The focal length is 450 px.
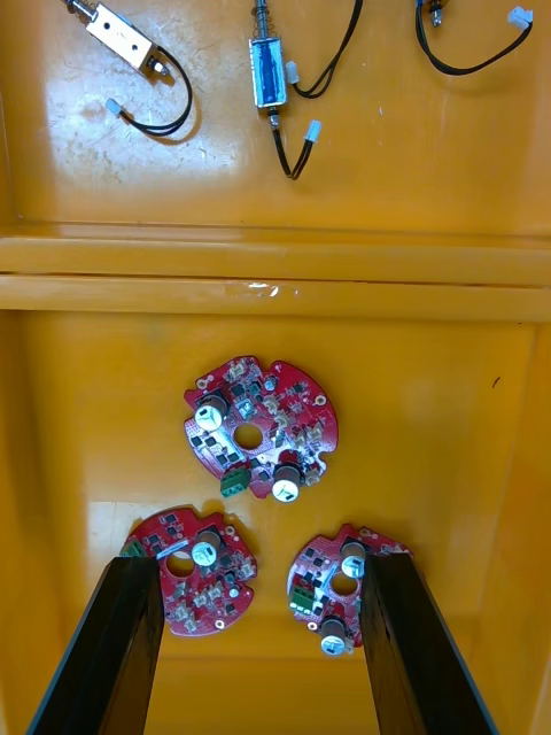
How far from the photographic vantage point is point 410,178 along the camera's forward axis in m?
0.238

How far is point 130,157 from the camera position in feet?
0.775

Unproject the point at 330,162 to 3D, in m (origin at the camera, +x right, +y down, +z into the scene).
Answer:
(0.034, -0.102, 0.236)

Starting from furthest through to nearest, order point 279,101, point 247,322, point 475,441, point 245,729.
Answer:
point 245,729 > point 475,441 > point 247,322 > point 279,101

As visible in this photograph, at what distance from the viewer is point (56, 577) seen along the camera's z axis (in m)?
0.312

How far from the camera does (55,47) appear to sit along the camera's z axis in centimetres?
22.1

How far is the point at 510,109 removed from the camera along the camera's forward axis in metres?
0.228

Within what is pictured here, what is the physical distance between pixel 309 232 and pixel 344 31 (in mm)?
97

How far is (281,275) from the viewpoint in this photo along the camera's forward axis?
189mm

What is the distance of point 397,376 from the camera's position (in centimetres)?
26.8

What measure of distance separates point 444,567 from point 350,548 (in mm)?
75

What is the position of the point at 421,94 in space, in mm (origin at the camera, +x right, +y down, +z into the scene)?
(80, -133, 227)

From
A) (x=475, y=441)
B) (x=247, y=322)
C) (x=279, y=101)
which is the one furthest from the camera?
(x=475, y=441)

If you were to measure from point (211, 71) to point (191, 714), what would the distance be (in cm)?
40.3

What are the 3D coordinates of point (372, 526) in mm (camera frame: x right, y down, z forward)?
(71, 113, 298)

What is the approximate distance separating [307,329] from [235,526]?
0.141 meters

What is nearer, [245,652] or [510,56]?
[510,56]

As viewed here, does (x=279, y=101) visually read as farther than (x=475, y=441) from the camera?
No

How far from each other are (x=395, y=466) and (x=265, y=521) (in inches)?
3.61

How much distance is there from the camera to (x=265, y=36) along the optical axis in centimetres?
21.2

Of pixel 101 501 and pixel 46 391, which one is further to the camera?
pixel 101 501

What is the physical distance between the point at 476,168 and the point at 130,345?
214 mm

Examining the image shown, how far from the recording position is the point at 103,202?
9.56 inches
